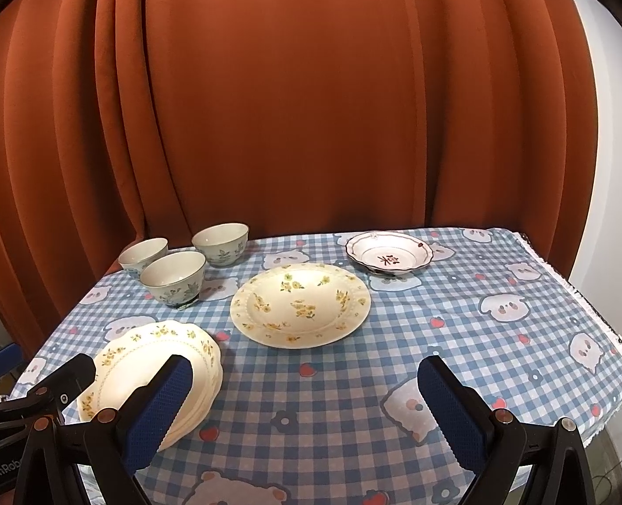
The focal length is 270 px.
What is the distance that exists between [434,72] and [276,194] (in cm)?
49.4

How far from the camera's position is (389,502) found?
0.15 m

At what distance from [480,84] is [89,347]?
3.321 ft

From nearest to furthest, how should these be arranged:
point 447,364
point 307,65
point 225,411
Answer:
point 225,411 → point 447,364 → point 307,65

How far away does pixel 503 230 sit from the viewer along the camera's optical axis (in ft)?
2.06

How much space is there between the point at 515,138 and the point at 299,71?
0.58 metres

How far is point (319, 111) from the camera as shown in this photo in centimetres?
53.0

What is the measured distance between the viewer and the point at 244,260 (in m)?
0.58

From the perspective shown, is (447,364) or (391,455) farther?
(447,364)

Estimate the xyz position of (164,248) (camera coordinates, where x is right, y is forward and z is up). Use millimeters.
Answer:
(-311, 518, 15)

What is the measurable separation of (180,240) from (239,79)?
1.419 feet

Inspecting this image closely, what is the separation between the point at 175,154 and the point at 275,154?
238 millimetres

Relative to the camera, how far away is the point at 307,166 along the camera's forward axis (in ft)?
1.95

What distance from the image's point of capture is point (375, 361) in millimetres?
316

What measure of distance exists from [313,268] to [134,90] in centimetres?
57.5

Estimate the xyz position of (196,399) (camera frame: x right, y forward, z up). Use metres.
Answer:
(-0.130, 0.252, -0.164)

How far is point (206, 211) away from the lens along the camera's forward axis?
0.64 metres

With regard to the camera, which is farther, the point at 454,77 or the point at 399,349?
the point at 454,77

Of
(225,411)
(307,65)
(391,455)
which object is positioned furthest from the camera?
(307,65)

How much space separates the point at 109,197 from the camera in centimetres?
60.9

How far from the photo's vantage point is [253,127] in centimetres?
54.3

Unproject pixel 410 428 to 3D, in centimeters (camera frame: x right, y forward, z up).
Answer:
(10.6, 22.4, -18.1)

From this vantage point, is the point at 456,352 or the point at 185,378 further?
the point at 456,352
